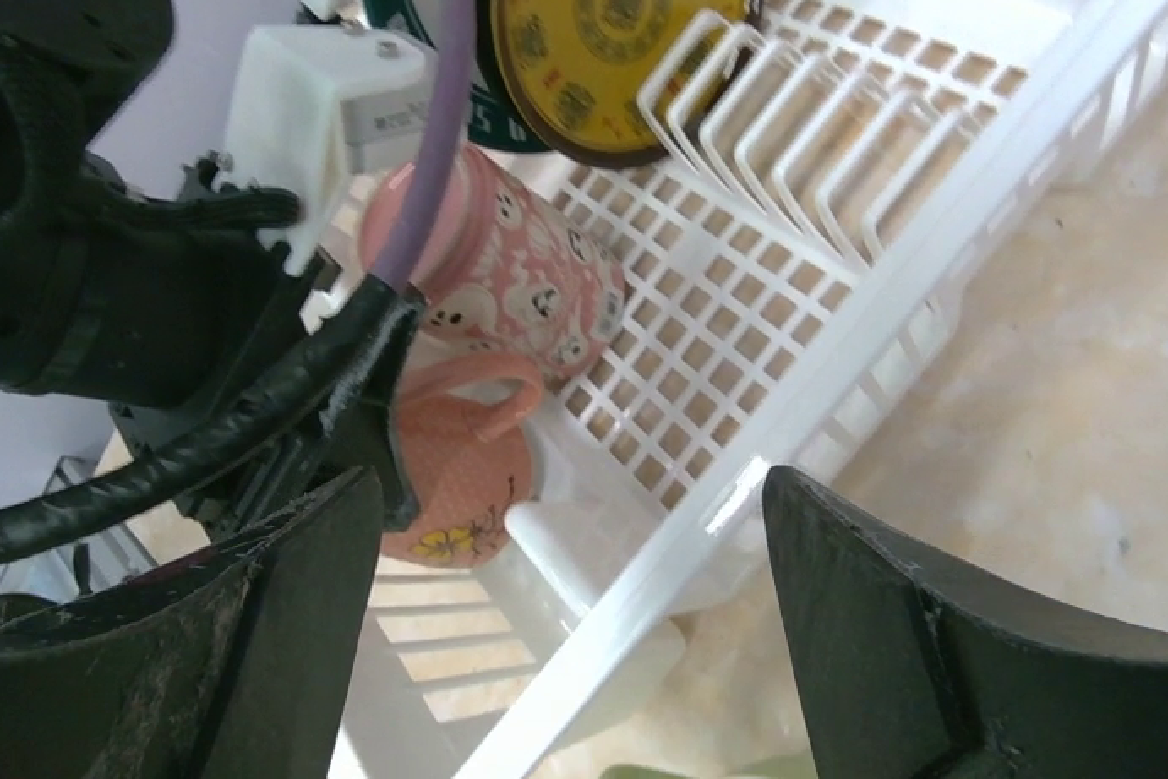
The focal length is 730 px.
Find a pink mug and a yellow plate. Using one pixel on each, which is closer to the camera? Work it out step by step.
Pink mug: pixel (458, 435), depth ≈ 31.1 cm
Yellow plate: pixel (589, 24), depth ≈ 34.9 cm
Depths: 31.1 < 34.9
Answer: pink mug
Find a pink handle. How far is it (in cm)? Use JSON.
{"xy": [479, 367], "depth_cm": 31.0}
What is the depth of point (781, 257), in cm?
35.4
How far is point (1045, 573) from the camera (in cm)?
27.4
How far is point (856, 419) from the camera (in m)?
0.30
